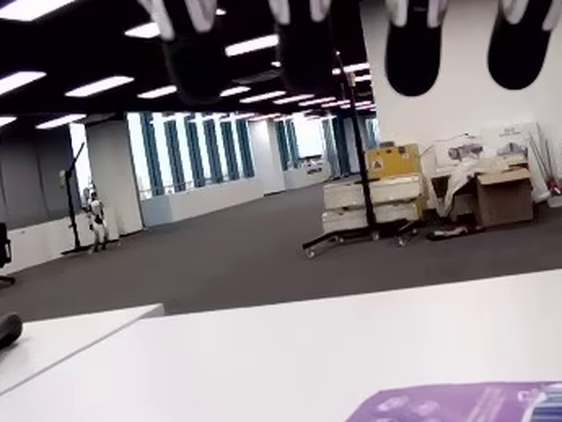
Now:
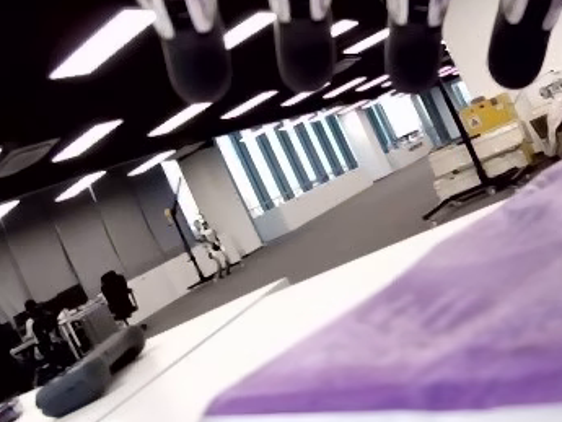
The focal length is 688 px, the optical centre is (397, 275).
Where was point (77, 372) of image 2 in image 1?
out of view
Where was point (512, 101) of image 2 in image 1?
[419, 154]
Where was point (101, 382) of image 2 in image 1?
out of view
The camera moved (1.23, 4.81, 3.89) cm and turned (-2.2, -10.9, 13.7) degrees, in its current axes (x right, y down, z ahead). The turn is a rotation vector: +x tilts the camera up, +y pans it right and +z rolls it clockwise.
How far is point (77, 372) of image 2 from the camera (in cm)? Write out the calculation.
Same point in image 1: out of view, so can't triangulate
Depth by eye ~ 59.9 cm
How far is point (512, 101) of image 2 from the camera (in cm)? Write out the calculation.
Same point in image 1: (419, 154)
Lens distortion: too large to triangulate
Depth by eye ~ 548.4 cm
